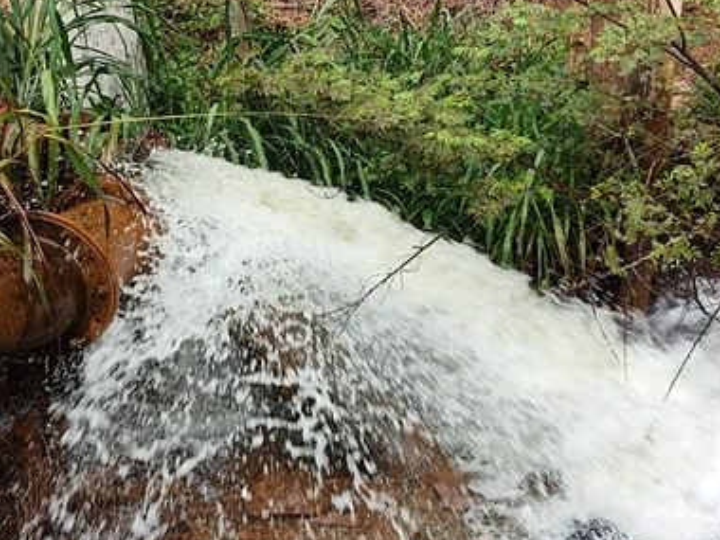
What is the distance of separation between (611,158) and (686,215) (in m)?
0.54

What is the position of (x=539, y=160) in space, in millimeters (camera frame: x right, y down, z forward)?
(747, -458, 3852)

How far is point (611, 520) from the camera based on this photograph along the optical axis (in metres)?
2.96

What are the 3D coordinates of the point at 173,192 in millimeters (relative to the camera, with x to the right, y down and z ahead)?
(-687, -287, 3489)

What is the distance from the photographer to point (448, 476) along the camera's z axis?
2.99 meters

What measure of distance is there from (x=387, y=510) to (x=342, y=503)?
0.14 metres

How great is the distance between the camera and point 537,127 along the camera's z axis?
4.13 metres

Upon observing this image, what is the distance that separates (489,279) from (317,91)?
104cm

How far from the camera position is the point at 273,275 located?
10.8 ft

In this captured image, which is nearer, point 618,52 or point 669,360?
point 618,52

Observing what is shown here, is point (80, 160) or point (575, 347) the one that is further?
point (575, 347)

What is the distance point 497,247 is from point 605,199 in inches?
20.9

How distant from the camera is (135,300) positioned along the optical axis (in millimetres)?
3118

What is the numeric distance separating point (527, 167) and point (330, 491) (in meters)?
1.68

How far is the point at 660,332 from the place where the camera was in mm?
4022

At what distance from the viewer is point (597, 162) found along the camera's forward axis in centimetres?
395

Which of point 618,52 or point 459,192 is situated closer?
point 618,52

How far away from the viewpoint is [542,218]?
396 cm

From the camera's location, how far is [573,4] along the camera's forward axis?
419 cm

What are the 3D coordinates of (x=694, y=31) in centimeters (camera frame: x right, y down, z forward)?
(128, -91, 348)

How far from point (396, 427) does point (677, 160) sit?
1.61m
